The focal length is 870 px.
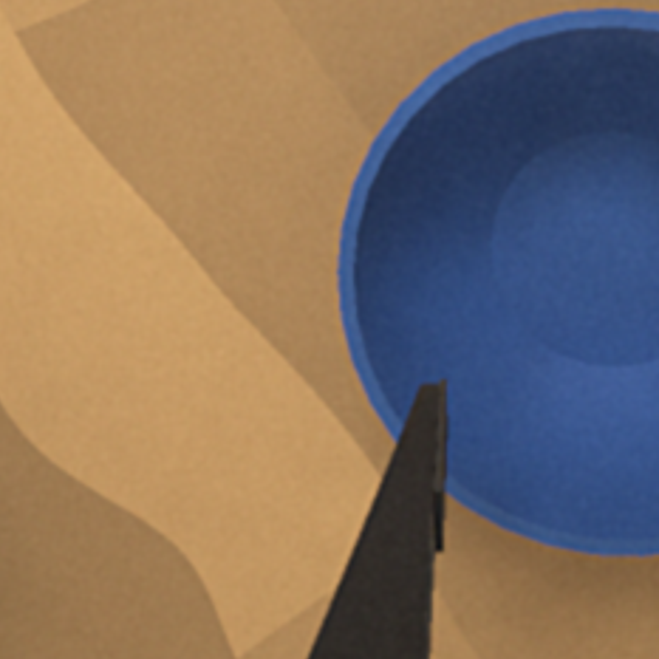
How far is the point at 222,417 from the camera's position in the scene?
0.710ft

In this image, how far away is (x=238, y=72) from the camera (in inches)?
7.51

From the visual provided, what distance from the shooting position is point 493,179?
0.565 feet

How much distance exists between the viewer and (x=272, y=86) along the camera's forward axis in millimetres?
189

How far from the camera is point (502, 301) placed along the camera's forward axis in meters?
0.181

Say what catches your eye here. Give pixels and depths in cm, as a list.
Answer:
- bowl [620, 278]: 17.2 cm

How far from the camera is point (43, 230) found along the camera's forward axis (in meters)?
0.218

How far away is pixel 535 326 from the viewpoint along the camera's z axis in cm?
18.1
